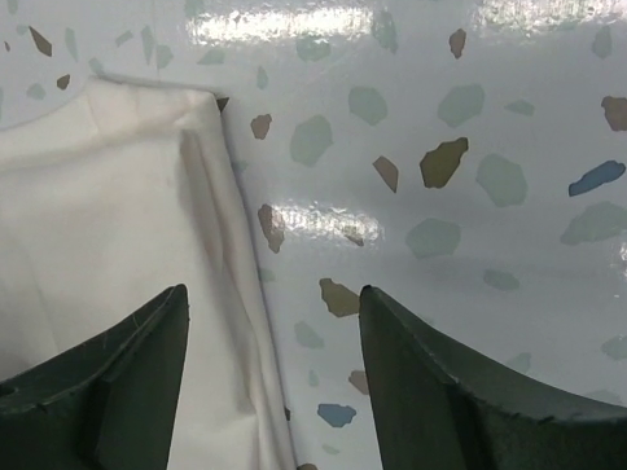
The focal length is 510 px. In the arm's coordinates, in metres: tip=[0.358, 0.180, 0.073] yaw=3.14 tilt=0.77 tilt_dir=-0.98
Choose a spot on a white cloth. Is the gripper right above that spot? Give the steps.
White cloth: at (21, 238)
Spot straight below the gripper: (348, 247)
Gap right in the picture ~ -0.169 m
Gap up in the picture ~ -0.012 m
Picture right, in the arm's axes = (cos(yaw), sin(yaw)) = (cos(3.14), sin(3.14)) = (-1.000, 0.002)
Picture up, in the arm's axes = (-sin(yaw), cos(yaw)) = (-0.002, -1.000)
Move = gap right * picture right + gap up * picture up = -0.169 * (-1.000, 0.002) + (-0.012) * (-0.002, -1.000) = (0.169, 0.012) m
Goal = tip + move = (0.358, 0.180) + (0.169, 0.012) = (0.527, 0.192) m
Distance to move = sqrt(0.169**2 + 0.012**2) = 0.169 m
Lined up (within 0.02 m)? 0.169 >= 0.02, so no
